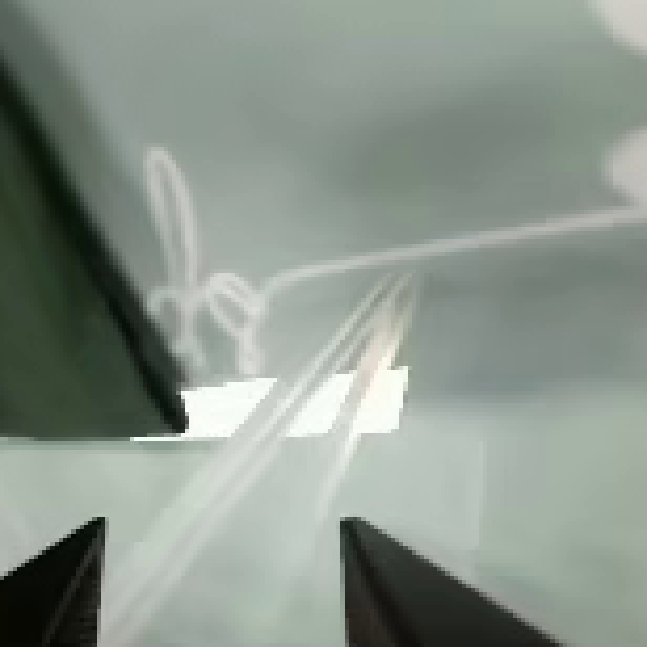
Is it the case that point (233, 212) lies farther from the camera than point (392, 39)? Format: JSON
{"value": true}
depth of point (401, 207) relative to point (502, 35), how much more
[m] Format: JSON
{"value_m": 0.025}
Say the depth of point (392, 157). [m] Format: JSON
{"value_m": 0.163}
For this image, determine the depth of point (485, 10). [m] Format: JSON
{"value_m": 0.142}
